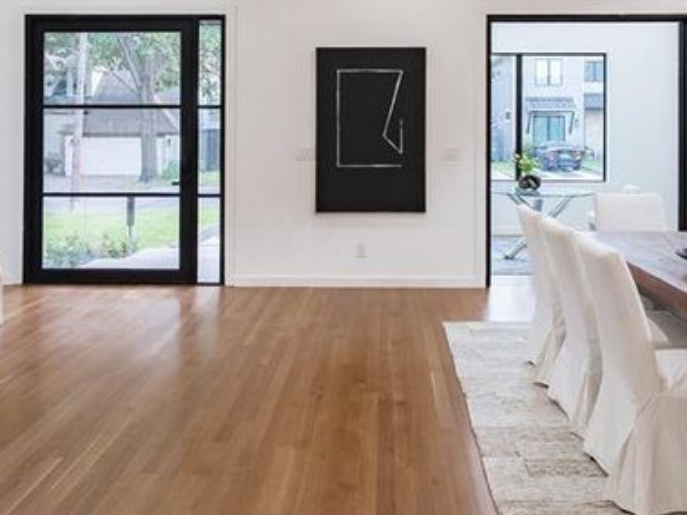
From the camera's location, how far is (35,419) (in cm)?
346

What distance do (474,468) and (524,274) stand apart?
13.7 feet

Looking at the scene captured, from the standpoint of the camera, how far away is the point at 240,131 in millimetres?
6072

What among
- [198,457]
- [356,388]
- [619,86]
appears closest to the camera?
[198,457]

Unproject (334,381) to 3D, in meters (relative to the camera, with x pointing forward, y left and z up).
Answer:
(3.86, 0.03, -0.62)

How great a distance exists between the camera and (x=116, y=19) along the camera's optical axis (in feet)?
20.1

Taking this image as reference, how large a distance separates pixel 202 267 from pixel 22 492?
144 inches

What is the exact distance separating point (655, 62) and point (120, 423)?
22.3 feet

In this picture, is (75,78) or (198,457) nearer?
(198,457)

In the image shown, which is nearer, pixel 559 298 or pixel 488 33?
pixel 559 298

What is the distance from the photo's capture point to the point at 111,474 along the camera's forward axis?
9.56 feet

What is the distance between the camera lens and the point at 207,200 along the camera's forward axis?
626cm

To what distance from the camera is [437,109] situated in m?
5.94

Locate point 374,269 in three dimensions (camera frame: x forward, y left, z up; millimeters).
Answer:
(6175, -278, -70)

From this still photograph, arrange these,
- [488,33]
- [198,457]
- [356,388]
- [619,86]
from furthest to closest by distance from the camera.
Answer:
[619,86] → [488,33] → [356,388] → [198,457]

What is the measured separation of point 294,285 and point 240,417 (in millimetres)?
2832

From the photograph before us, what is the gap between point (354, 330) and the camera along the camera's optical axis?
4821 mm

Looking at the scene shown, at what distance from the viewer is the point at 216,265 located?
6.35 meters

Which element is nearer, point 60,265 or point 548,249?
point 548,249

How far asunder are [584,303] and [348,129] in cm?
342

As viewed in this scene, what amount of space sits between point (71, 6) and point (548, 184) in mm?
5305

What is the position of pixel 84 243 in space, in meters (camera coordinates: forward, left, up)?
(6.41, 2.18, 0.16)

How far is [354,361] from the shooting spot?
4.19 meters
